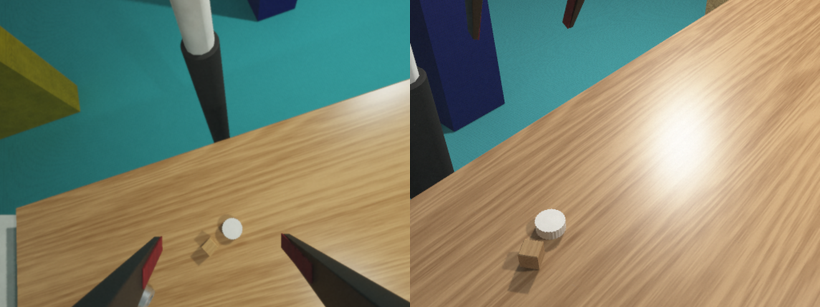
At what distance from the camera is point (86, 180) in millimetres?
1373

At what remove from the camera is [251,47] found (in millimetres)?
1457

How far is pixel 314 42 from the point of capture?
54.59 inches

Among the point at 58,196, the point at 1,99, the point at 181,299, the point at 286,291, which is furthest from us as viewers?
the point at 1,99

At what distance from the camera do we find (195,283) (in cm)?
34.5

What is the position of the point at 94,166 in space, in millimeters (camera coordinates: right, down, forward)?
(-744, 93, 1390)

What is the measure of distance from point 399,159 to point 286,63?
1.227 metres

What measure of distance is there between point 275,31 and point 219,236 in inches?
62.46

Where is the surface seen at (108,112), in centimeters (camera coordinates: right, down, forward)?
(-68.9, -29.9, 149.2)

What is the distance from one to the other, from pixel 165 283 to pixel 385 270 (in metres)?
0.359

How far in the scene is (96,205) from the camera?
16.25 inches

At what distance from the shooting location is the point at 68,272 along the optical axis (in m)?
0.385

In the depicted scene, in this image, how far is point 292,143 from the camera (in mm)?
384

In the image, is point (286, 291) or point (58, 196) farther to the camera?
point (58, 196)

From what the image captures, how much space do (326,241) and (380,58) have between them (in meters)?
1.537

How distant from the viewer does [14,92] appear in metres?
1.220

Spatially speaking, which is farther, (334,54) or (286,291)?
(334,54)

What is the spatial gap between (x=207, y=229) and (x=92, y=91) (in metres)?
1.595

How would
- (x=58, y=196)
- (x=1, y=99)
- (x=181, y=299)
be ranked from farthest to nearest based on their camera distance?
(x=1, y=99) → (x=58, y=196) → (x=181, y=299)

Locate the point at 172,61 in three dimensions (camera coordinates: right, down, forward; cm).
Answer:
(-24.1, -68.2, 152.7)

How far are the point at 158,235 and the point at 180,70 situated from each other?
4.428ft

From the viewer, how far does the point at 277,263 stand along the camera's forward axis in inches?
13.12
